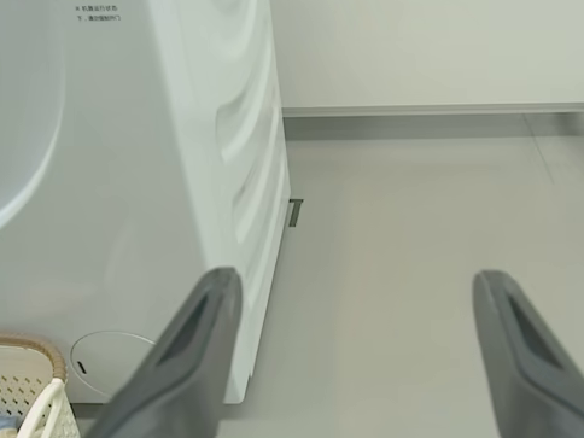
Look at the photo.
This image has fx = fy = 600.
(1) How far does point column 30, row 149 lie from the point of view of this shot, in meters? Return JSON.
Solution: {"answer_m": 0.442}
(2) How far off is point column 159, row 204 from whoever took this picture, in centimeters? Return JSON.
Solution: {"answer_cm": 44.5}
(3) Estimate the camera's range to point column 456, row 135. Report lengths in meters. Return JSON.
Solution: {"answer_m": 1.049}
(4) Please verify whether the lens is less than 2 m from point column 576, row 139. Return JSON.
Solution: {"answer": true}
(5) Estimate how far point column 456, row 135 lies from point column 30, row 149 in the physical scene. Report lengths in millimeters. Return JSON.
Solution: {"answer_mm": 785}
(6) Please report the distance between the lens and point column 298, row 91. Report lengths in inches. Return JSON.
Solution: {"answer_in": 39.0}
